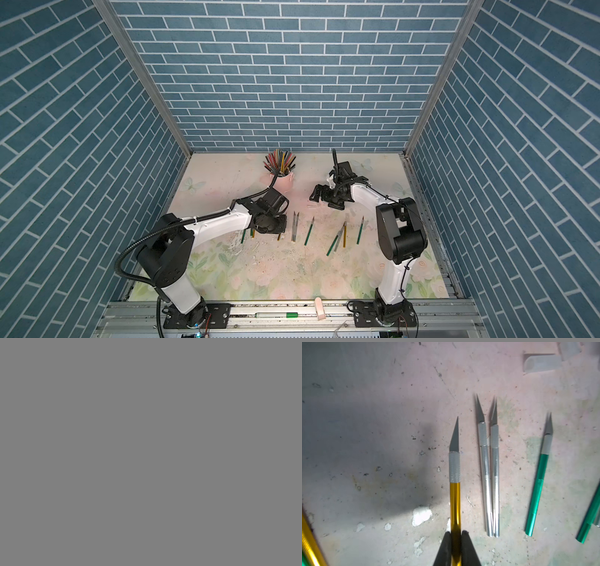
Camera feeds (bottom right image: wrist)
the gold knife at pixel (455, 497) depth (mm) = 82
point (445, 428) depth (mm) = 117
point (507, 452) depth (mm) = 133
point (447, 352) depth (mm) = 111
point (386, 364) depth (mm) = 104
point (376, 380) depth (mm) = 104
